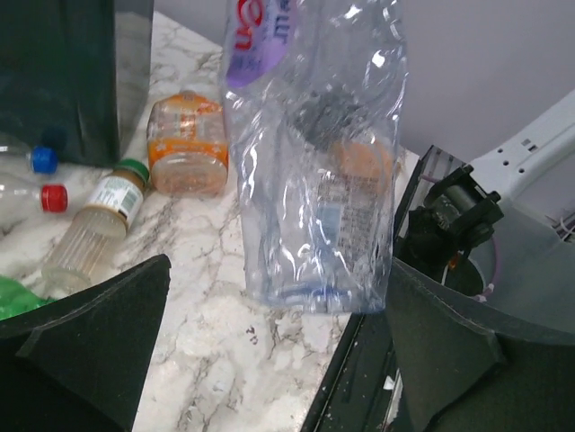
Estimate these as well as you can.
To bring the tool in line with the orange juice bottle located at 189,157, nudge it left.
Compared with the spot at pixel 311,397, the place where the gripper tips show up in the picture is higher.
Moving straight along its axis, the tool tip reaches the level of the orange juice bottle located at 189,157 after 258 mm.
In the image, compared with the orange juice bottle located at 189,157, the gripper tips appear lower.
